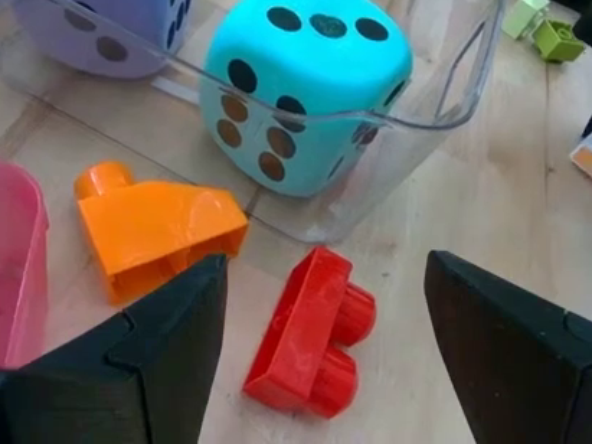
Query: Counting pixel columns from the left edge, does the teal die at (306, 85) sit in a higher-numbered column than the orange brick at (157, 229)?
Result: Yes
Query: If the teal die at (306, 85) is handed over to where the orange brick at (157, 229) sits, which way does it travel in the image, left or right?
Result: Left
